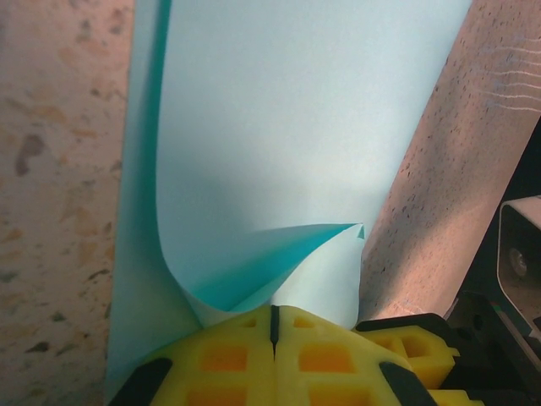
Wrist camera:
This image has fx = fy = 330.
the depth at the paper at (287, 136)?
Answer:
Maybe 7.2 cm.
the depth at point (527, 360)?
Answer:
Maybe 12.2 cm.
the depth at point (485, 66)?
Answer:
Maybe 16.9 cm.
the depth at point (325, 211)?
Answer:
Maybe 9.7 cm.
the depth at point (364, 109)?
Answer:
Maybe 9.2 cm.
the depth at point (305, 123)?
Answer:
Maybe 7.5 cm.
